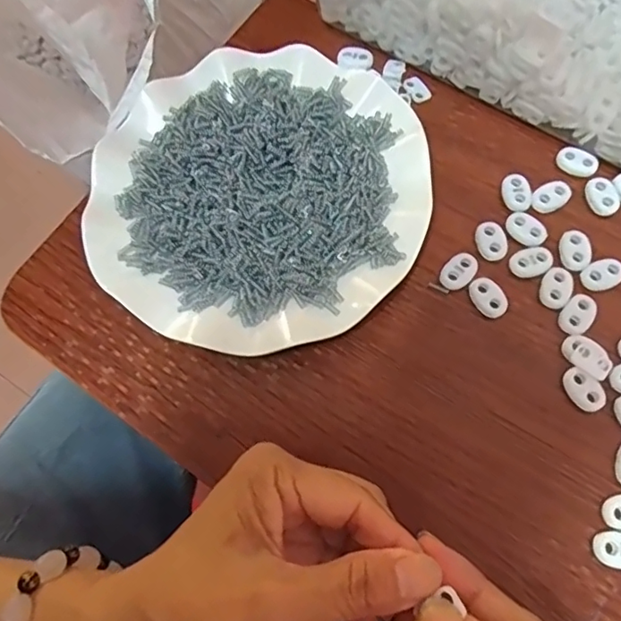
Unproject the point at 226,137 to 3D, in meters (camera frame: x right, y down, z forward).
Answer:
(-0.048, -0.100, 0.314)

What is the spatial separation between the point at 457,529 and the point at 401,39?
0.921 feet

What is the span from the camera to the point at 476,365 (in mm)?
282

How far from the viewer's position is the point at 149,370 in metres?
0.29

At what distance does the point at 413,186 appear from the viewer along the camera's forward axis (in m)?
0.29

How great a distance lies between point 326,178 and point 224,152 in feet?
0.20

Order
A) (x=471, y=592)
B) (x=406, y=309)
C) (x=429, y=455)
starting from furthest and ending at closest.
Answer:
1. (x=406, y=309)
2. (x=429, y=455)
3. (x=471, y=592)

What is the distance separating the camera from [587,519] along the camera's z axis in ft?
0.83

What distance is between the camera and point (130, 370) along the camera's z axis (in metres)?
0.29

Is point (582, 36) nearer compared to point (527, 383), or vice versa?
point (527, 383)

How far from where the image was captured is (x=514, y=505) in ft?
0.84

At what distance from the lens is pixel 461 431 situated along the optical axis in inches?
10.70

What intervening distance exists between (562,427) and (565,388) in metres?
0.02

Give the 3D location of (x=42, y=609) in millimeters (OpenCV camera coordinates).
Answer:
(-101, 113, 207)

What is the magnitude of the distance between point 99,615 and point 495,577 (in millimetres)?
170

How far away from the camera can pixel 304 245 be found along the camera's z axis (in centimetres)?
29.1

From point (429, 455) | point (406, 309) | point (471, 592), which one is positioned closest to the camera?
point (471, 592)

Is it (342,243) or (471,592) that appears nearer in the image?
(471,592)

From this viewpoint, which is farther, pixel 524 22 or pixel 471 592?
pixel 524 22

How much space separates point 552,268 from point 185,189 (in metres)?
0.20

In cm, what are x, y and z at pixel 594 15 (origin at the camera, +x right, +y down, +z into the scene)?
(16.3, -16.9, 31.1)

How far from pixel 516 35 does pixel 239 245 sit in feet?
0.61

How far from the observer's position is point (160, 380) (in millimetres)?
292
